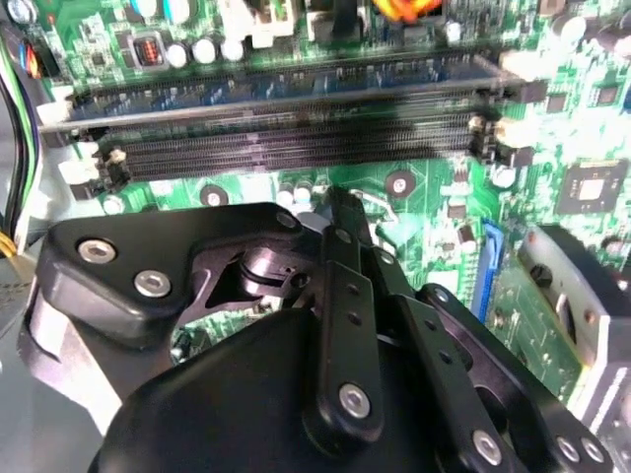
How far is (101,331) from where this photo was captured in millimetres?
69

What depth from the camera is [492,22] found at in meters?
0.12

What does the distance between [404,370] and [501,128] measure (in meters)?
0.08

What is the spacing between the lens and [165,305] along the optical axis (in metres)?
0.07

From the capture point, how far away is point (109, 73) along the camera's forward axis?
134 millimetres

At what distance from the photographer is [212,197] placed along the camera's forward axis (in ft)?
0.53

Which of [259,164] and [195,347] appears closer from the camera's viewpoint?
[259,164]

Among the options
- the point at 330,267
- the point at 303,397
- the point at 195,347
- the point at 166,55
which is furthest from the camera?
the point at 195,347

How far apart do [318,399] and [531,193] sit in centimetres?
13.0

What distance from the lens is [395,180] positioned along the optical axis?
5.96 inches

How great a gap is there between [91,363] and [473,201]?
0.457ft

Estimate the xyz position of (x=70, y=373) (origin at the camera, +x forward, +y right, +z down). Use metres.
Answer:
(0.072, -0.045, 0.026)

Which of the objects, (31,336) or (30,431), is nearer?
(31,336)

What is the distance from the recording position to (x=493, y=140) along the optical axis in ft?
0.41

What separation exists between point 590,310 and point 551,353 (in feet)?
0.07

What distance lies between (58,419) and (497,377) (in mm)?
155

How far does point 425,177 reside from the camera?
15.0 centimetres

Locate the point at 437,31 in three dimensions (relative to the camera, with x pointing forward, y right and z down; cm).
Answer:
(11.6, 3.7, -6.1)

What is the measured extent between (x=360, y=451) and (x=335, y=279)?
0.132 feet

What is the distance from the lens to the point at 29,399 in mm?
134

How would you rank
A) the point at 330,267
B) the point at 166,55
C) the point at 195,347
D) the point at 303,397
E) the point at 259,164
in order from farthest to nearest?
the point at 195,347, the point at 259,164, the point at 166,55, the point at 330,267, the point at 303,397

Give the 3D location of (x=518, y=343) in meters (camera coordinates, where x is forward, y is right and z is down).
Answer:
(0.139, 0.073, 0.039)

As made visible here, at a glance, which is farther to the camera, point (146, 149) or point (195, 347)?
point (195, 347)
